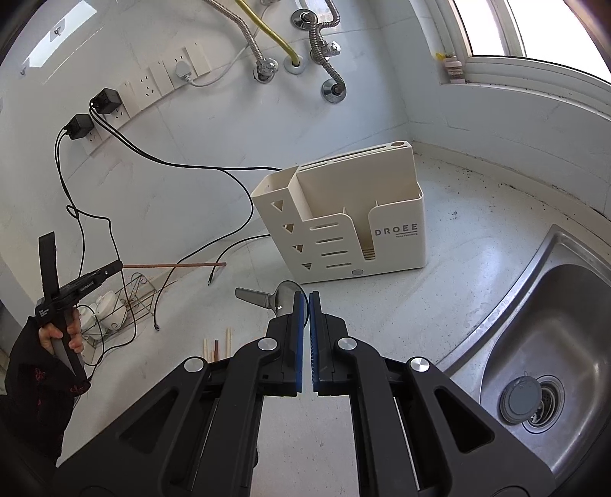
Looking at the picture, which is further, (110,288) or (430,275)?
(110,288)

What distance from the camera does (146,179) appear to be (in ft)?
1.420

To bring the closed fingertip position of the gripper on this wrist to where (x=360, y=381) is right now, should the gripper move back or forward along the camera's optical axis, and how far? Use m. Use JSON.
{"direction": "back", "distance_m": 0.070}

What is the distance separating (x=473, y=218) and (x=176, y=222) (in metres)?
0.631

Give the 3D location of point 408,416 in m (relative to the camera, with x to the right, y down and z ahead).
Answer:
(0.034, 0.057, 0.055)

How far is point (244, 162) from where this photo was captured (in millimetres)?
502

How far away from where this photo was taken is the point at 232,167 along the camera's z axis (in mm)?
497

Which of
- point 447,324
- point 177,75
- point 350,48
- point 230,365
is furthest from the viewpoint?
point 350,48

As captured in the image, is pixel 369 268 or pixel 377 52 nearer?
pixel 369 268

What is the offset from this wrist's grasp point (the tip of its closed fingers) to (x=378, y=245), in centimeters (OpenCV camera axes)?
(9.7, -3.2, 17.0)

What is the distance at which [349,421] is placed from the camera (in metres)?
0.191

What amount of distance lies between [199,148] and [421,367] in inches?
20.87

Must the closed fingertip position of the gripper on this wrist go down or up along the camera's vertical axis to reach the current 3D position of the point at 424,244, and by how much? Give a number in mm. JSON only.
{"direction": "up", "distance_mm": 33}

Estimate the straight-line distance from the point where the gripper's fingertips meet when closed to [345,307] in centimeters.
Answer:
20.5

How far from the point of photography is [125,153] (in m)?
0.384

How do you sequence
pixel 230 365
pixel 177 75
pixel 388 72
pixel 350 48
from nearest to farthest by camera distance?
pixel 230 365 → pixel 177 75 → pixel 350 48 → pixel 388 72

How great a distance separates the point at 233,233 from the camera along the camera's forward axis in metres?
0.541

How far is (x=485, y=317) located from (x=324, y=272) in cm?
23.9

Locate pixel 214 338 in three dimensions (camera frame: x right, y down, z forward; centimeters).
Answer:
(-15.0, 16.3, 35.3)

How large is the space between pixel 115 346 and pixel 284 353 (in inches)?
25.04

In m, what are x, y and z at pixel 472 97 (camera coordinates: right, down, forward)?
(0.370, -0.315, 0.339)

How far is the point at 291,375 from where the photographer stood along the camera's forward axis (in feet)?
0.225

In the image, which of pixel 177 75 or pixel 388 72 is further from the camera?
pixel 388 72

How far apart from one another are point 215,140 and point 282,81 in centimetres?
20.1

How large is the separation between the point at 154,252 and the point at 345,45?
0.715 m

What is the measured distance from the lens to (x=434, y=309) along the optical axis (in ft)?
0.839

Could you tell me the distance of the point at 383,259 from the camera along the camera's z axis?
31.3 cm
